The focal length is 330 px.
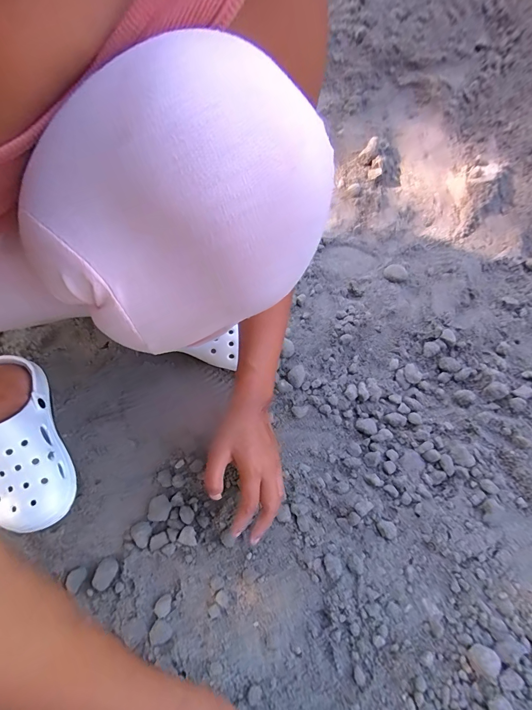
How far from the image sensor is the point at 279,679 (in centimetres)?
35.7

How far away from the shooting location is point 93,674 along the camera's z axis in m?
0.240

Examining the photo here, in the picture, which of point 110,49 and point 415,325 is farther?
point 415,325

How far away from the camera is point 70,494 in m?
0.424

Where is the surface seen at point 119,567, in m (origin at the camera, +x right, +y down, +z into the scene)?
(-0.185, 0.268, 0.410)

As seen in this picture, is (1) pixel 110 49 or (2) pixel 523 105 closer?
(1) pixel 110 49

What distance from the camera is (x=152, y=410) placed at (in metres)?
0.479

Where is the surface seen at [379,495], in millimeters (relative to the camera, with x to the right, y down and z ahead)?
(154, 190, 441)

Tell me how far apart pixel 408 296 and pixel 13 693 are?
2.049 feet

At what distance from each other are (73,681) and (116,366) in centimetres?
36.1

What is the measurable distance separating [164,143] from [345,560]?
0.465 meters

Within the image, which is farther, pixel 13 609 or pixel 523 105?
pixel 523 105

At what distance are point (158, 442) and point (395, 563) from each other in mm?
345

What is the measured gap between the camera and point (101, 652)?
0.253 metres

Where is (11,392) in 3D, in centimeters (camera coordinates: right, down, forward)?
(-34.1, 5.1, 43.6)

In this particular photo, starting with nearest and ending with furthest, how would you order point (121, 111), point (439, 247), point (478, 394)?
point (121, 111)
point (478, 394)
point (439, 247)

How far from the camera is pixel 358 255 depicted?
61.5cm

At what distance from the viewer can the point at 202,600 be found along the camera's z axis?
0.395 m

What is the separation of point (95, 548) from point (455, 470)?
0.489m

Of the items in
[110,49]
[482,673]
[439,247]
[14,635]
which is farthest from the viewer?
[439,247]

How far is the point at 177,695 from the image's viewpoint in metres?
0.280

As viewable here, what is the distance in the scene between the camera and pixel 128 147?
0.118 m

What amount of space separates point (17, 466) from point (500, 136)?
3.298 feet
